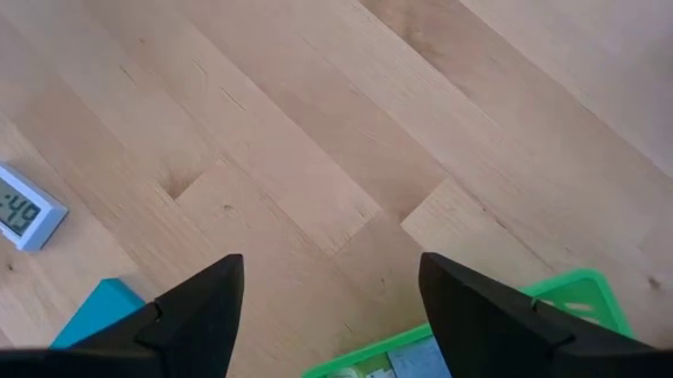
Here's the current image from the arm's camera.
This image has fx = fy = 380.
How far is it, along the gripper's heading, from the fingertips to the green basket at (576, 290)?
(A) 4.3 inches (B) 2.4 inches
B
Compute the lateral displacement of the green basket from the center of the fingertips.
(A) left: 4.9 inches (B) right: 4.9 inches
B
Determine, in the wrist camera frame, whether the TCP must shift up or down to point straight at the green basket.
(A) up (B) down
B
